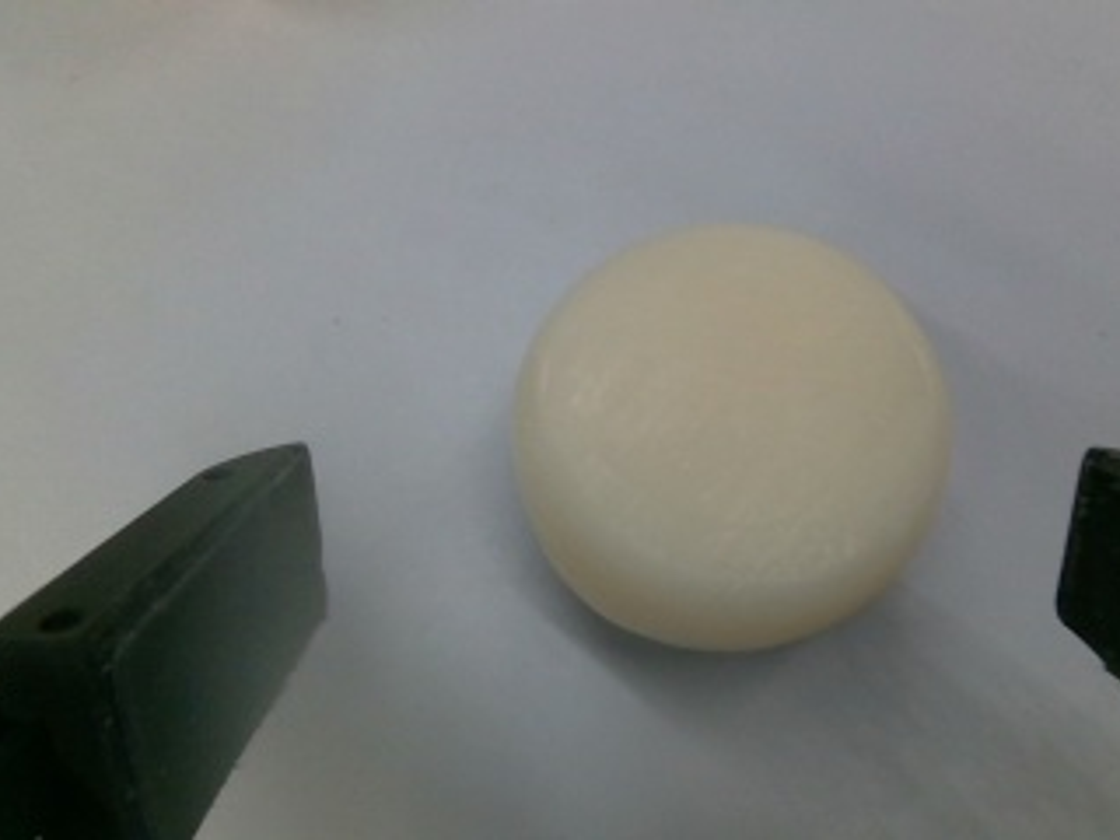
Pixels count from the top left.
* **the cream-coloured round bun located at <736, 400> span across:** 6.2 centimeters
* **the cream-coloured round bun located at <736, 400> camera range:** 10.7 centimeters
